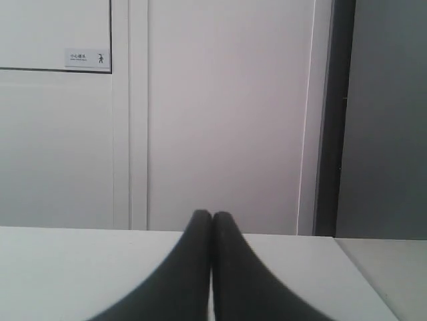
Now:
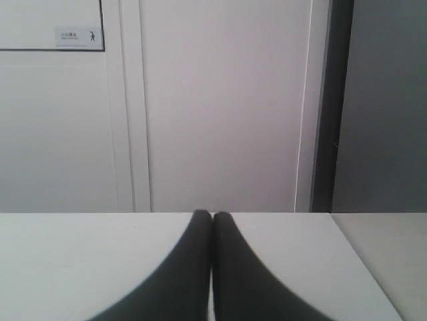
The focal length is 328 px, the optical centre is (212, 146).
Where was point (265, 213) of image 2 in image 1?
[266, 234]
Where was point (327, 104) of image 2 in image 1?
[328, 132]
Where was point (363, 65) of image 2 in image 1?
[363, 94]
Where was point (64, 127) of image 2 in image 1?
[65, 146]
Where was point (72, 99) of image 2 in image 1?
[75, 118]
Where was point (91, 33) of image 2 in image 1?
[100, 55]
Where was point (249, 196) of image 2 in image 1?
[249, 225]
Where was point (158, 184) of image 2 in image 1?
[155, 209]
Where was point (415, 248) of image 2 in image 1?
[423, 271]
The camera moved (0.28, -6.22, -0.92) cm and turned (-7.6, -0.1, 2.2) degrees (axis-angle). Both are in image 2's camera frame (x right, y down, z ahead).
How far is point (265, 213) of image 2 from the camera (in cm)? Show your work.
Same point in image 1: (266, 234)
Lens distortion: small
Corrected for the turn = (266, 234) rotated by (7.6, 0.1, -2.2) degrees = (268, 187)
Parallax in y = 187 - 213 = -26 px
Pixels from centre = 187 - 146 = 41 px
Depth = (focal length * move down - pixels from centre * move ahead) / parallax = (328 * (-6.22) - 41 * (-0.92)) / (-26) = (-2040.16 - (-37.72)) / (-26) = -2002.44 / (-26) = 77.0 cm
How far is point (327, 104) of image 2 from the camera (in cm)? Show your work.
Same point in image 1: (328, 132)
Lens distortion: small
Corrected for the turn = (328, 132) rotated by (7.6, 0.1, -2.2) degrees = (329, 83)
Parallax in y = 83 - 104 = -21 px
Pixels from centre = 83 - 146 = -63 px
Depth = (focal length * move down - pixels from centre * move ahead) / parallax = (328 * (-6.22) - (-63) * (-0.92)) / (-21) = (-2040.16 - 57.96) / (-21) = -2098.12 / (-21) = 99.9 cm
